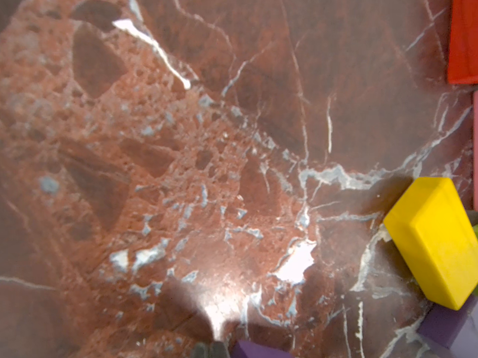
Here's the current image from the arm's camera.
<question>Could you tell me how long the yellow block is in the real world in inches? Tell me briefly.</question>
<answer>It's about 2.4 inches long.</answer>
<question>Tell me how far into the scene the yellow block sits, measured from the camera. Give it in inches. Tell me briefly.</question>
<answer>It's 4.3 inches away.</answer>
